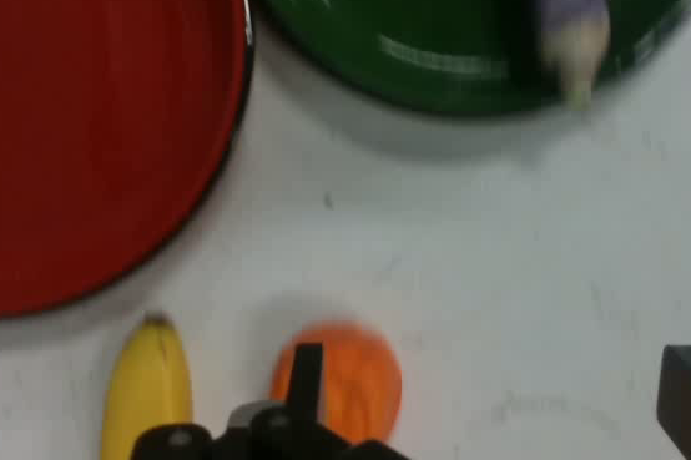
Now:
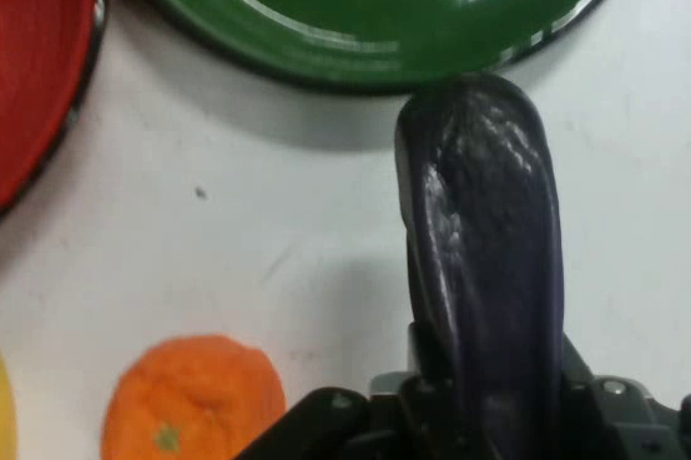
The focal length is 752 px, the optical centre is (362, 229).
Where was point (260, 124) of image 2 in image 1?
[376, 143]
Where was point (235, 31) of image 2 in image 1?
[359, 70]
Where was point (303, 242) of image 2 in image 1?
[413, 244]
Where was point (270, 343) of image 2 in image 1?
[386, 328]
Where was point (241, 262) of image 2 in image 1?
[361, 261]
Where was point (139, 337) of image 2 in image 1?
[280, 321]
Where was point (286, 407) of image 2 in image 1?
[399, 380]
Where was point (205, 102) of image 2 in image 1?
[330, 125]
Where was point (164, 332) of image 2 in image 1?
[299, 317]
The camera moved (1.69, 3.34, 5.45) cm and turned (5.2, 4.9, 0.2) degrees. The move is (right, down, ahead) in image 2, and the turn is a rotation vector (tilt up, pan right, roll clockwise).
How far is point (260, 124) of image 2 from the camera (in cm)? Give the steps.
Match in image 1: (376, 143)
Lens distortion: small
Corrected for the turn = (376, 143) rotated by (-5.2, -4.9, -0.2) degrees = (311, 212)
Shift in y = 212 - 124 = 88 px
Pixels from centre = 212 - 229 = -17 px
Depth = (focal length * move down - pixels from centre * move ahead) / shift = (752 * 3.34 - (-17) * 5.45) / 88 = (2511.68 - (-92.65)) / 88 = 2604.33 / 88 = 29.6 cm
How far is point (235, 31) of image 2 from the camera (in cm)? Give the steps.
Match in image 1: (359, 70)
Lens distortion: small
Corrected for the turn = (359, 70) rotated by (-5.2, -4.9, -0.2) degrees = (295, 140)
Shift in y = 140 - 31 = 109 px
Pixels from centre = 140 - 229 = -89 px
Depth = (focal length * move down - pixels from centre * move ahead) / shift = (752 * 3.34 - (-89) * 5.45) / 109 = (2511.68 - (-485.05)) / 109 = 2996.73 / 109 = 27.5 cm
